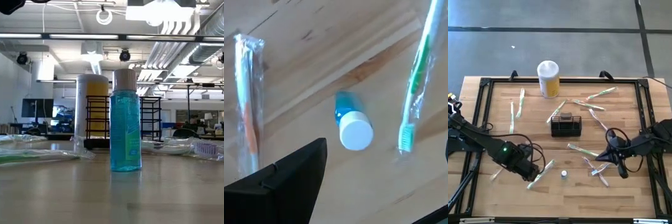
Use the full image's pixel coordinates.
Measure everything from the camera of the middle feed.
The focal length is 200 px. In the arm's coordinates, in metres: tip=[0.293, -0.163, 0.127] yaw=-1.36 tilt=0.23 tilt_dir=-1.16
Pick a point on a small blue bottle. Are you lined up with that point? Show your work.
Small blue bottle: at (352, 126)
Spot straight below the gripper: (373, 130)
Offset right in the image ≈ -0.013 m
Offset up in the image ≈ 0.004 m
Image right, in the arm's axes = (cos(yaw), sin(yaw)) = (cos(-1.36), sin(-1.36)) = (0.209, -0.978)
Image up, in the arm's axes = (-sin(yaw), cos(yaw)) = (0.978, 0.209)
Move = offset right × image right + offset up × image up = -0.013 × (0.209, -0.978) + 0.004 × (0.978, 0.209) = (0.001, 0.014) m
Goal = tip + move = (0.293, -0.163) + (0.001, 0.014) = (0.294, -0.149) m
Length of the move = √(0.001² + 0.014²) = 0.014 m
Lined up (within 0.02 m)? 0.014 < 0.02, so yes
